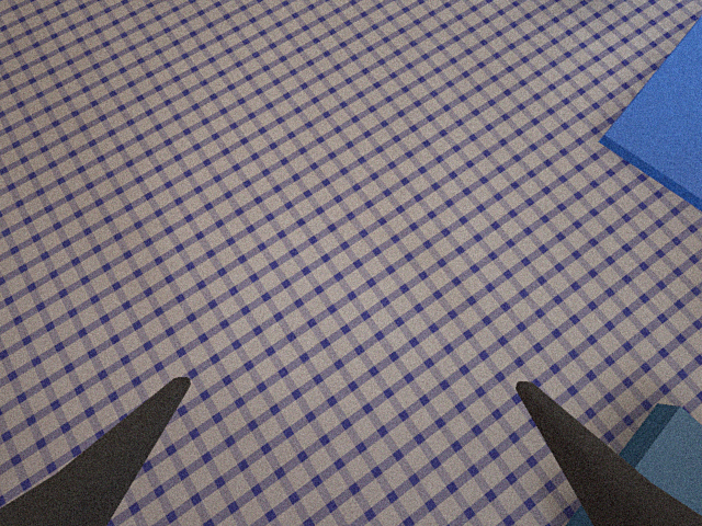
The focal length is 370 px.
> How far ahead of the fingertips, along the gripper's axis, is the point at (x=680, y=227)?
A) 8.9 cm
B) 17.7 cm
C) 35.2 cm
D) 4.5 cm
D
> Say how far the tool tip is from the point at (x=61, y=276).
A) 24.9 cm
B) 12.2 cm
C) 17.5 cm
B
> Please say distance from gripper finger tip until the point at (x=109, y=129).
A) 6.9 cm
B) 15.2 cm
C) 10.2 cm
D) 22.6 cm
B
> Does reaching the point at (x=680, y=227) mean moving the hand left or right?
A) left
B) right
B
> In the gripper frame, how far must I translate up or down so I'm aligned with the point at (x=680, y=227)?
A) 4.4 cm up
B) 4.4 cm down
A
